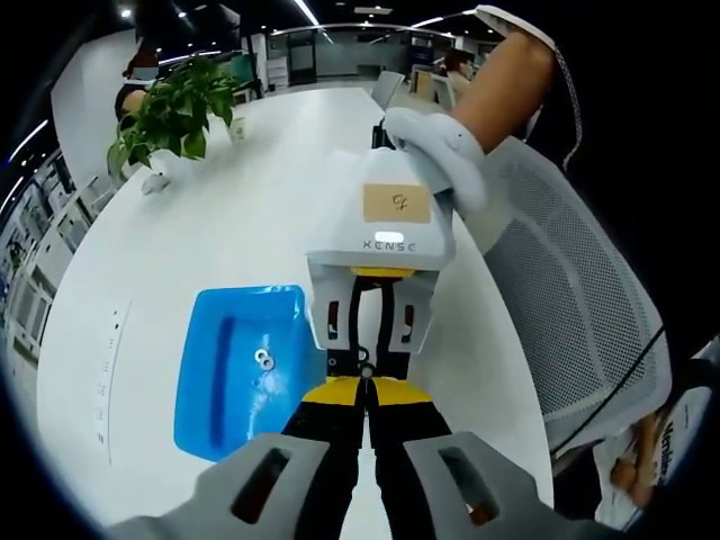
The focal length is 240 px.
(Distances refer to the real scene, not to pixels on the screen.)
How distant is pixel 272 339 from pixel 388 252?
0.655 ft

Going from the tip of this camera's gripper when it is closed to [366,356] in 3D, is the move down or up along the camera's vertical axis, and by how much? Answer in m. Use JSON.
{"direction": "down", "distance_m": 0.026}

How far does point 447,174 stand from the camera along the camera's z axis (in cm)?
8.6

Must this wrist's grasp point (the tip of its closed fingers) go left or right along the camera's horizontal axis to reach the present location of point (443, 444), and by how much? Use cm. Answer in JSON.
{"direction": "right", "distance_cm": 1.9}

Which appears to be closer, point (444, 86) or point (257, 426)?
point (257, 426)

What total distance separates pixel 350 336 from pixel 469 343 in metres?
0.152

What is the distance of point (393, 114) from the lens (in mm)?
86

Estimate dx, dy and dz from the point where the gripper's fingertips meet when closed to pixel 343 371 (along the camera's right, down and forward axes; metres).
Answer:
(-0.018, 0.012, 0.040)

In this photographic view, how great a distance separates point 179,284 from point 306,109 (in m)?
0.923

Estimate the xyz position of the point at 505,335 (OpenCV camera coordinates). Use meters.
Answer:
(0.168, 0.076, 0.237)

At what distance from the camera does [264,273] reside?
29.1 centimetres

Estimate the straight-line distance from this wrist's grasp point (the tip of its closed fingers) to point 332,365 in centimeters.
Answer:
4.8

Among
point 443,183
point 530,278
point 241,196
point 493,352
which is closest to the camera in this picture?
point 443,183

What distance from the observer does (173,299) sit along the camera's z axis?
259 mm

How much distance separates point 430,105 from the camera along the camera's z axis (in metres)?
3.591

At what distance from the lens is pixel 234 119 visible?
1.762 ft

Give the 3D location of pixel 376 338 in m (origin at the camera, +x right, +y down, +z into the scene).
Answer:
(0.013, 0.070, 0.241)

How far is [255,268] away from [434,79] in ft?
5.891

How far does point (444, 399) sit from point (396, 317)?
0.395 feet

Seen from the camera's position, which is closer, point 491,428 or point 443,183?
point 443,183

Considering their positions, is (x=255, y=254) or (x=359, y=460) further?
(x=255, y=254)

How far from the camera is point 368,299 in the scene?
27.0 cm

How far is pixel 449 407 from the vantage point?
7.58 inches

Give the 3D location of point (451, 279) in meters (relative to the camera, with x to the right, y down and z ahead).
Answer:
(0.112, 0.010, 0.288)

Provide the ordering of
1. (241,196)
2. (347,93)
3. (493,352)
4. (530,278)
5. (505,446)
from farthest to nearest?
(347,93), (241,196), (530,278), (493,352), (505,446)

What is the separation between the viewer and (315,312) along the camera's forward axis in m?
0.154

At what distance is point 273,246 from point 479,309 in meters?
0.287
